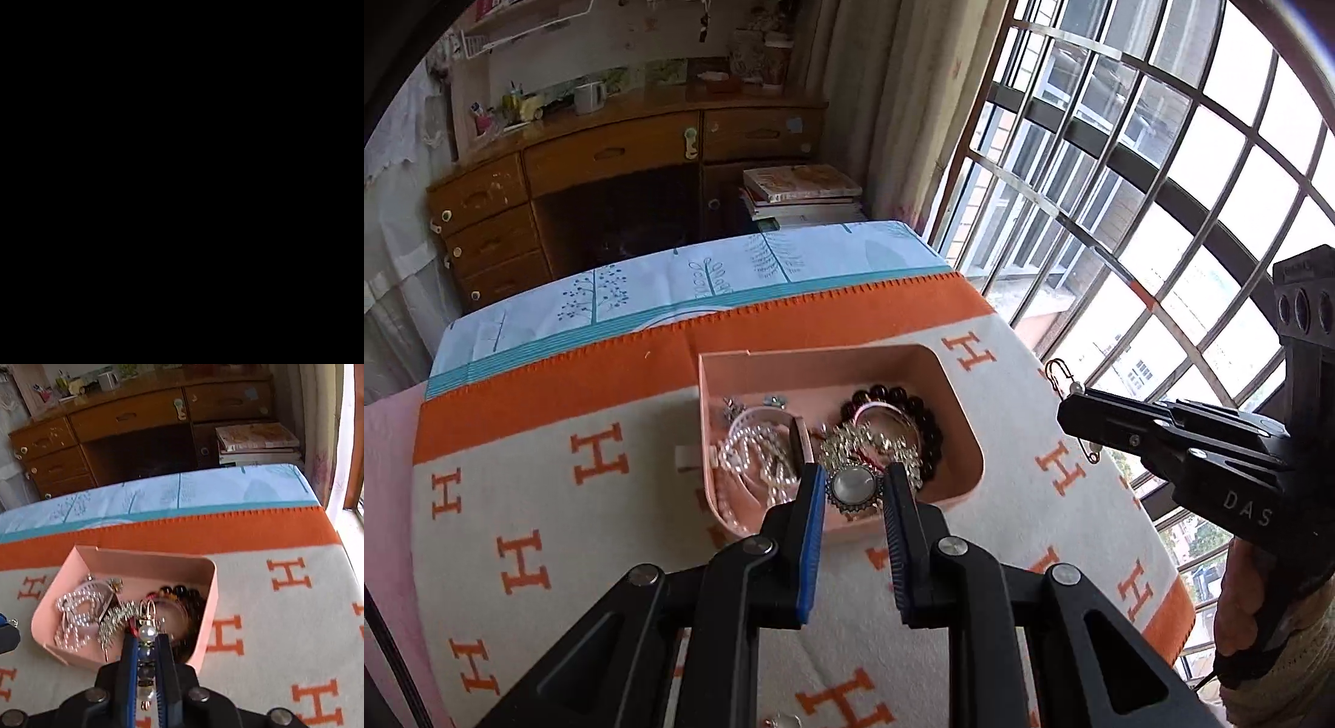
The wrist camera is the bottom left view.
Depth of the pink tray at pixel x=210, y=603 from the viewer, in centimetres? Somewhere near 24.0 cm.
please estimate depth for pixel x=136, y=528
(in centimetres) Maybe 39.3 cm.
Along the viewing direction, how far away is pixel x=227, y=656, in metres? 0.237 m or so.
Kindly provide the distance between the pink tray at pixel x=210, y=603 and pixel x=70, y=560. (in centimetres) My estimate is 17.6 cm.
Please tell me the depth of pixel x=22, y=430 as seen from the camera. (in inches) Depth: 39.5 in.
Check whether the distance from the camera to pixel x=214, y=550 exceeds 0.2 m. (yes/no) Yes
